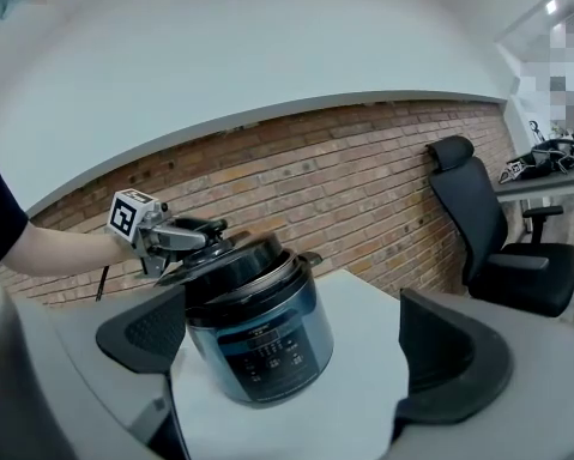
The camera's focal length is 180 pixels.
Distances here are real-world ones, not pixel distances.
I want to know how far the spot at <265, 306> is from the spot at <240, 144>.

Close to 648 mm.

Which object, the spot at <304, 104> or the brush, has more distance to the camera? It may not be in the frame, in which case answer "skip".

skip

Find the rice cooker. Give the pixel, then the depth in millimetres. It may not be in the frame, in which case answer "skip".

<259, 343>, 216 mm

